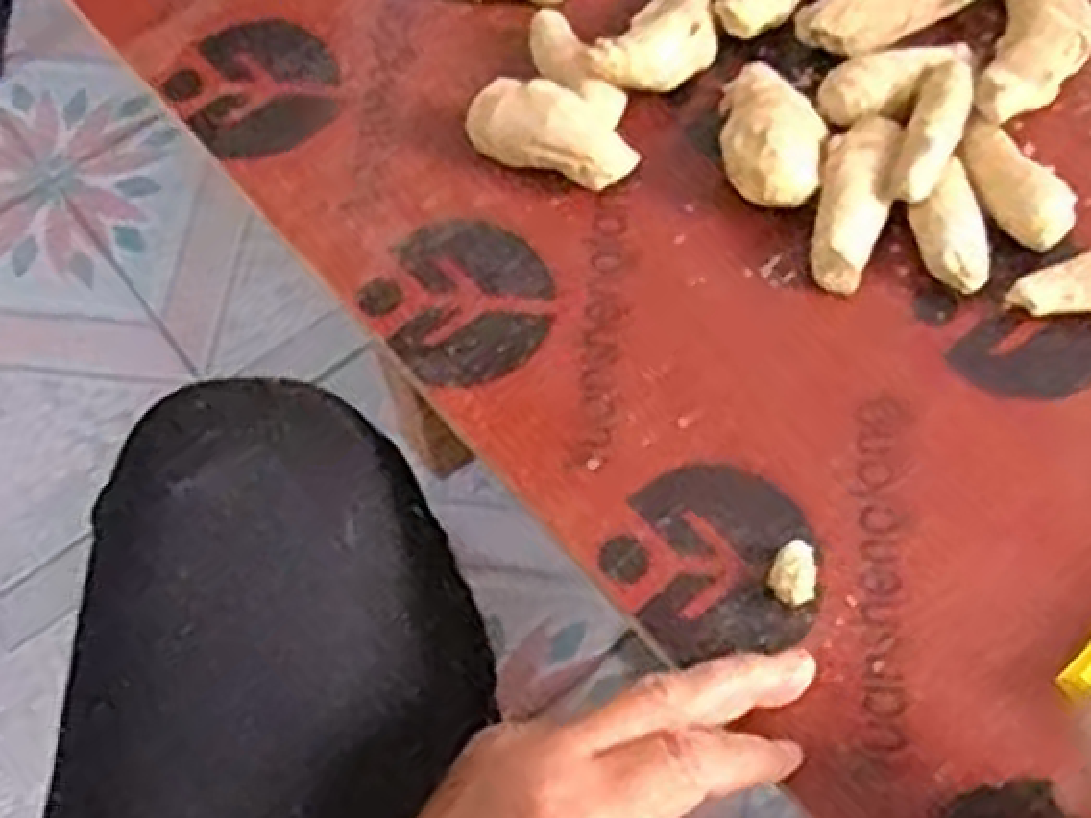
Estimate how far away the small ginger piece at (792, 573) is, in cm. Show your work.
Edges: (793, 539), (793, 608)
Physical span ≈ 2.2 cm
Apparent span = 608 - 539 = 69 px
Focal length ≈ 1310 px
Distance = focal length * physical span / apparent span = 1310 * 2.2 / 69 = 41.8 cm
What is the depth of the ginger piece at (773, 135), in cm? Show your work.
Edges: (767, 65), (768, 209)
Physical span ≈ 5.4 cm
Apparent span = sqrt((768 - 767)^2 + (209 - 65)^2) = 144 px
Distance = focal length * physical span / apparent span = 1310 * 5.4 / 144 = 49.1 cm
